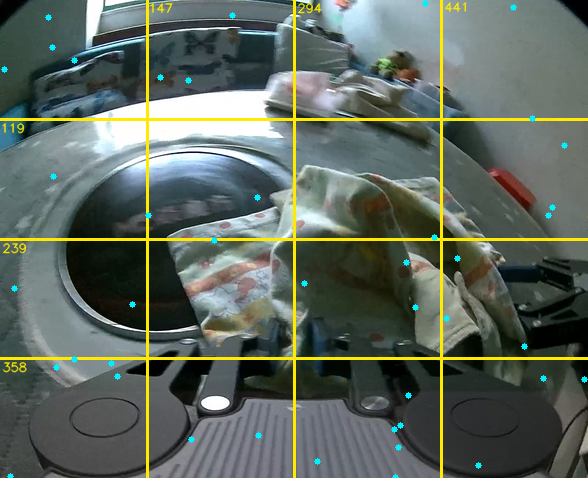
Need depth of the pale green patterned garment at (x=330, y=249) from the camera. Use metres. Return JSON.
{"result_m": 0.169}

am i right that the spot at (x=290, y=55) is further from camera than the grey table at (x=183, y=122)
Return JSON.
{"result": true}

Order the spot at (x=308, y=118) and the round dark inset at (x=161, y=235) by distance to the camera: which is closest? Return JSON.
{"result": "round dark inset at (x=161, y=235)"}

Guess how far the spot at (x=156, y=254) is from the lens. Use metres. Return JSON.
{"result_m": 0.193}

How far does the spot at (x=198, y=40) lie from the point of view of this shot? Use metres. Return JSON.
{"result_m": 1.155}

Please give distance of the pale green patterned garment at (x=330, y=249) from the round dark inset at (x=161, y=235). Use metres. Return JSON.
{"result_m": 0.136}

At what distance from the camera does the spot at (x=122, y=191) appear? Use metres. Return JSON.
{"result_m": 0.229}

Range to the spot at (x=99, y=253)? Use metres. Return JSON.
{"result_m": 0.182}

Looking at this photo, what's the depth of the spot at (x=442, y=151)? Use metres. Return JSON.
{"result_m": 0.451}

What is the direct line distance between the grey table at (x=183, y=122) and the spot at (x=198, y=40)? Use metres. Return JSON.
{"result_m": 1.426}

